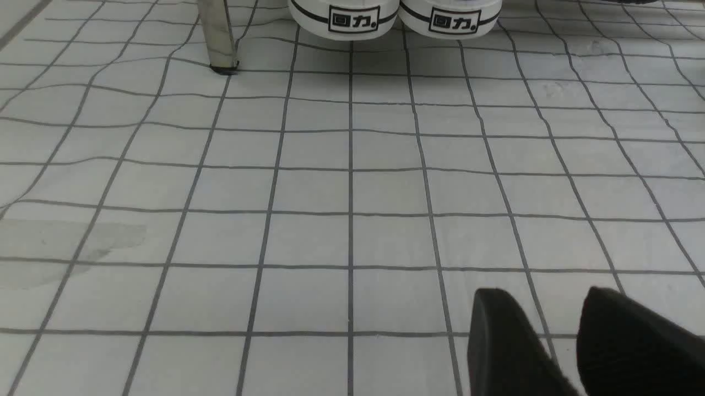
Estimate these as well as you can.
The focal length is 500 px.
between the surface at column 259, row 223 and the shelf leg at column 217, row 33 which is further from camera
the shelf leg at column 217, row 33
Range to the surface at column 22, row 302? A rough figure will do.
24cm
Now find how far the shelf leg at column 217, row 33 is from the surface at column 22, row 302. A rough figure will do.
23cm
Give the 3D distance separating the surface at column 200, row 183 and the surface at column 370, row 160. A rough figure will do.
11cm
Find the distance between the surface at column 124, row 327 and the camera. A rough figure will do.
23cm
I want to know how far the surface at column 370, row 160 is from the camera. A rough figure will do.
33cm
Distance of the surface at column 508, row 154 from camera < 64cm?
yes
